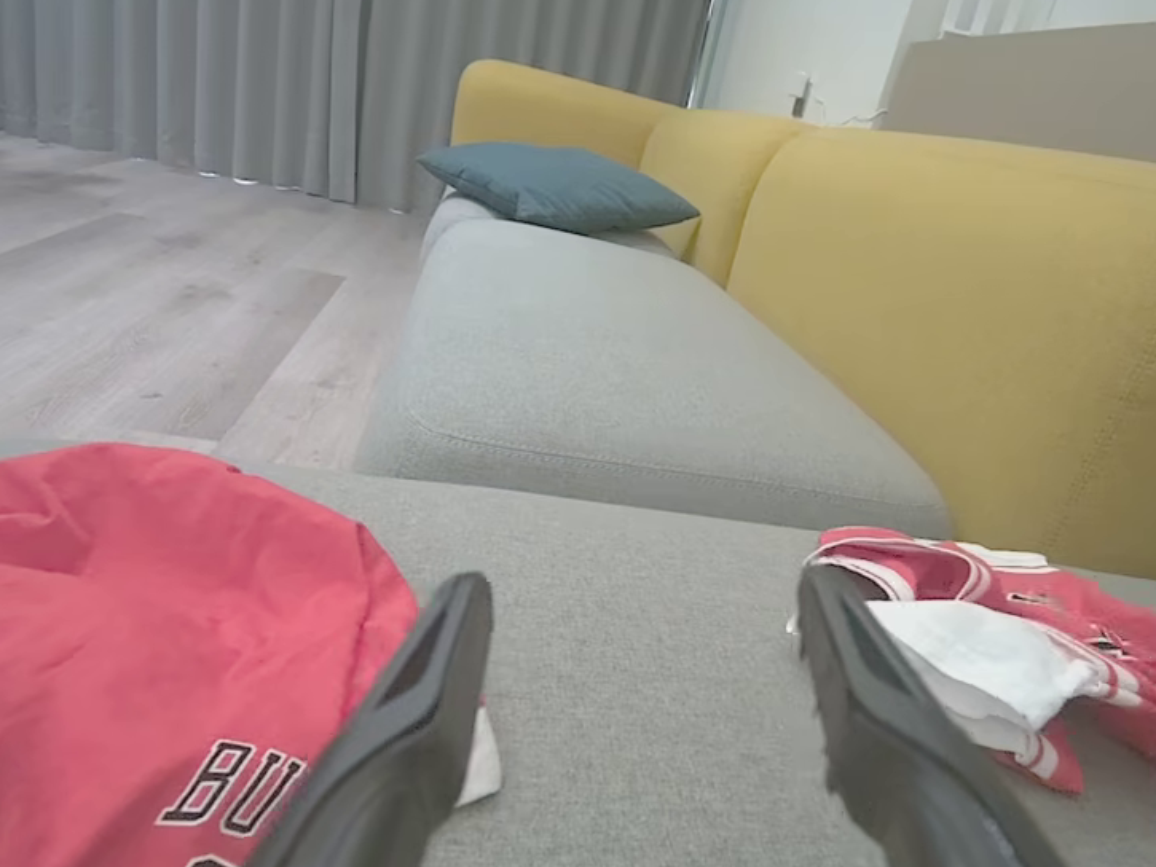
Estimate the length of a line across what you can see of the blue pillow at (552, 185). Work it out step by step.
Actual size ≈ 66.0 cm
Opposite edges: (418, 157), (696, 215)
Apparent size = √((696 - 418)² + (215 - 157)²) = 284 px
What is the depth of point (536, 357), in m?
0.753
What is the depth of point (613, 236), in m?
1.756
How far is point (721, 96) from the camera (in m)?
2.989
